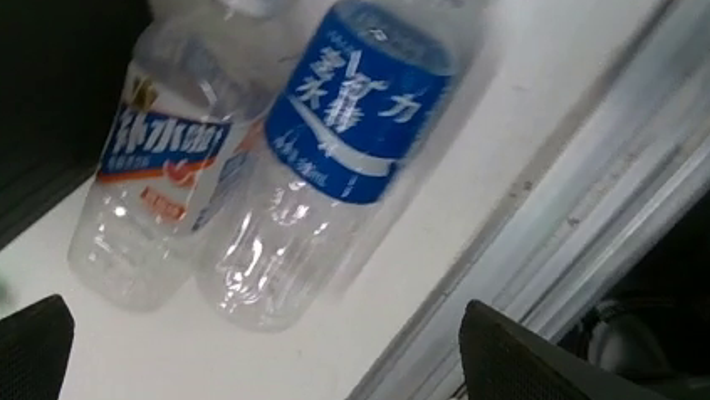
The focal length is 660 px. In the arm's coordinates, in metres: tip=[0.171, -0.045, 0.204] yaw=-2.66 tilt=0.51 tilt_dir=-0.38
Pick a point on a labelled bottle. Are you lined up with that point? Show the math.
Labelled bottle: at (381, 63)
Going straight down, the gripper lands at: (396, 118)
Gap right in the picture ≈ -0.007 m
Gap up in the picture ≈ 0.022 m
Picture right, in the arm's axes = (cos(yaw), sin(yaw)) = (cos(-2.66), sin(-2.66)) = (-0.886, -0.463)
Picture up, in the arm's axes = (-sin(yaw), cos(yaw)) = (0.463, -0.886)
Move = gap right × picture right + gap up × picture up = -0.007 × (-0.886, -0.463) + 0.022 × (0.463, -0.886) = (0.016, -0.016) m
Goal = tip + move = (0.171, -0.045) + (0.016, -0.016) = (0.187, -0.061) m
Length of the move = √(0.016² + (-0.016)²) = 0.023 m
Lined up (within 0.02 m)? 0.023 ≥ 0.02, so no
